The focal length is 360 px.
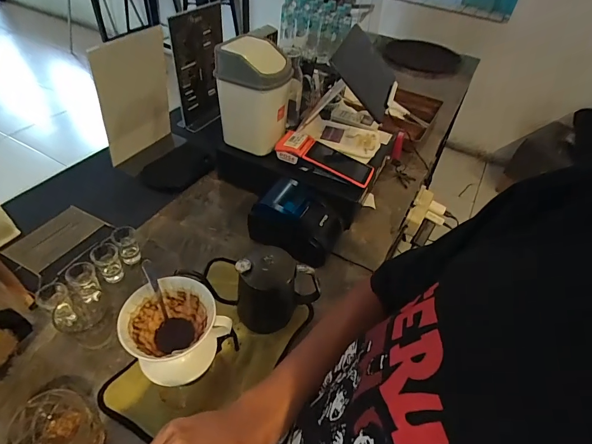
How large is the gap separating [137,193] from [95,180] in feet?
0.36

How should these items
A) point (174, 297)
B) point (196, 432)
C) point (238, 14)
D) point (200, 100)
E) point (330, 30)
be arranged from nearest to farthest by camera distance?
point (196, 432) → point (174, 297) → point (200, 100) → point (330, 30) → point (238, 14)

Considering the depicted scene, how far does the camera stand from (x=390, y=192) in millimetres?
959

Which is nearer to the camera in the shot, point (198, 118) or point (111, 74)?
point (111, 74)

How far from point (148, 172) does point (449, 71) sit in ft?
4.72

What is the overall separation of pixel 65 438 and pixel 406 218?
0.79 metres

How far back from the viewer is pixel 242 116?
0.80m

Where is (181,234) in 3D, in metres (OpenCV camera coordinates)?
(-0.249, 0.026, 0.773)

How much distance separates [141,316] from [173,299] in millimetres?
44

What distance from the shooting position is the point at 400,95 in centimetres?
125.5

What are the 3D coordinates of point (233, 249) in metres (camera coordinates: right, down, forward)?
(-0.132, 0.057, 0.755)

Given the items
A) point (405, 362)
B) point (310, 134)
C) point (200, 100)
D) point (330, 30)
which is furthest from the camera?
point (330, 30)

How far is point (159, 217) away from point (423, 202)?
666 millimetres

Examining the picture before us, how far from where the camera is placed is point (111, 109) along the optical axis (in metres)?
0.83

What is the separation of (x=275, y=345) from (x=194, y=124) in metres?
0.74

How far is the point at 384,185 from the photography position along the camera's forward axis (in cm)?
96.2

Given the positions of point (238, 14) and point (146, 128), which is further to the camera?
point (238, 14)

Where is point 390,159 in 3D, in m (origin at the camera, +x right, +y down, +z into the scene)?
(0.262, -0.172, 0.987)

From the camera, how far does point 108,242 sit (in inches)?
26.56

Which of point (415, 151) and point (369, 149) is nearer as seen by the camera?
point (369, 149)

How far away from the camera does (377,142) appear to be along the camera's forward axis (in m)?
0.92

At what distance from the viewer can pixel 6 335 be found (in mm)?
459

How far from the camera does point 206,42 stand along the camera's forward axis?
1.00 metres
